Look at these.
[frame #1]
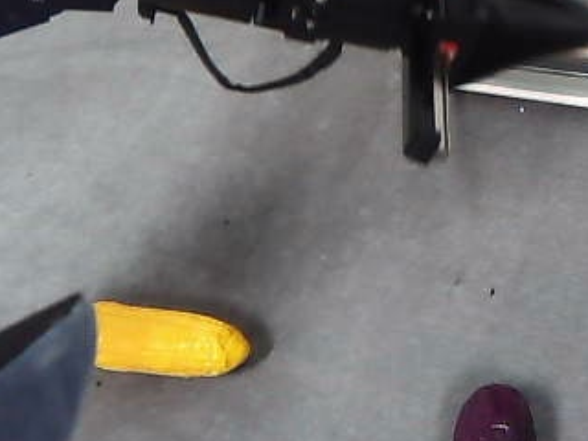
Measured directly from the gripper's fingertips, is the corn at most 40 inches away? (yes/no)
yes
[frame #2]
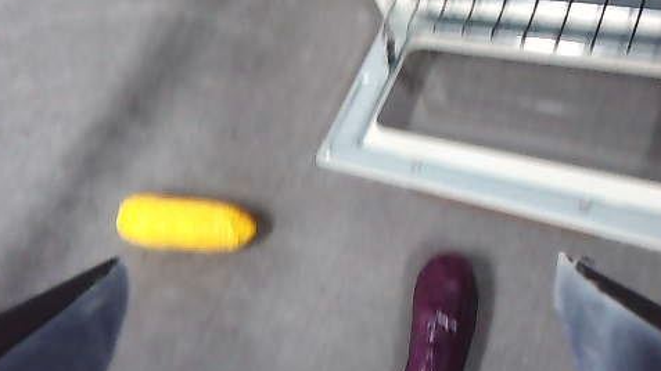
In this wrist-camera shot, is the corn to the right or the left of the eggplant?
left
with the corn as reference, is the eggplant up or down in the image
down
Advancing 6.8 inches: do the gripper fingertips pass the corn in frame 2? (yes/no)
no
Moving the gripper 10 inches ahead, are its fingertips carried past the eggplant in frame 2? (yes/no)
yes
